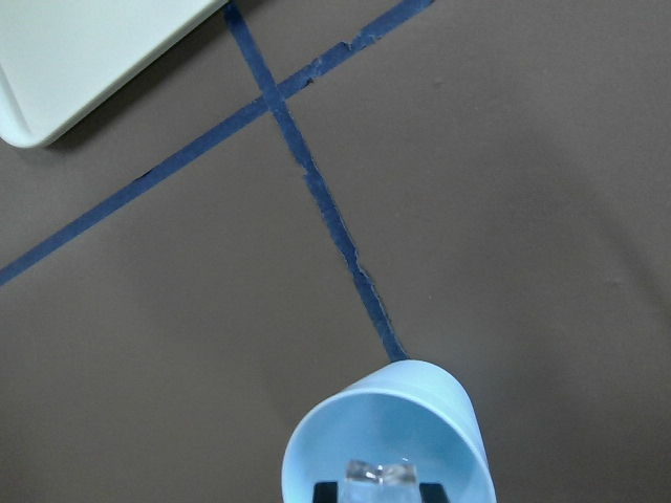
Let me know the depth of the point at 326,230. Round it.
Around 26 centimetres.
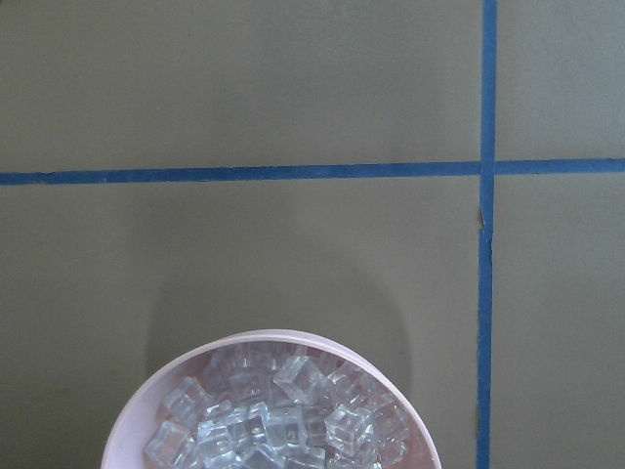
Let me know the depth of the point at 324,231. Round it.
Around 34 centimetres.
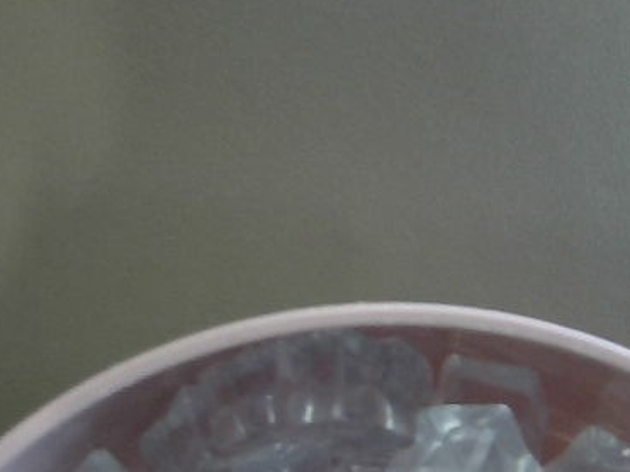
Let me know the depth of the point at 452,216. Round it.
Around 23 centimetres.
